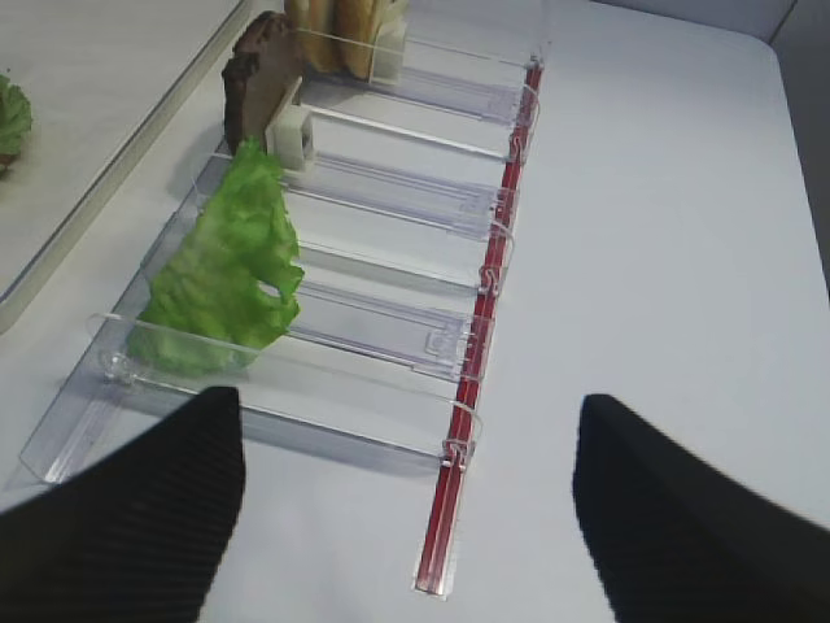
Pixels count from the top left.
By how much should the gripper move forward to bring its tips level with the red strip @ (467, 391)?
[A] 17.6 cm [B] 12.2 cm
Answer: A
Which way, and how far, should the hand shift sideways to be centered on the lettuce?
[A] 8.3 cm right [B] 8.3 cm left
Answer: B
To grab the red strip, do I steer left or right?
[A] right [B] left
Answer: A
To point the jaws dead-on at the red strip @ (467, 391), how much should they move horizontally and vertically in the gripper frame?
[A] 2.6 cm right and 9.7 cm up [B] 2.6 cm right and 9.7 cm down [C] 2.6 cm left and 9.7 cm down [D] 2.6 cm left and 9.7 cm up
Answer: B
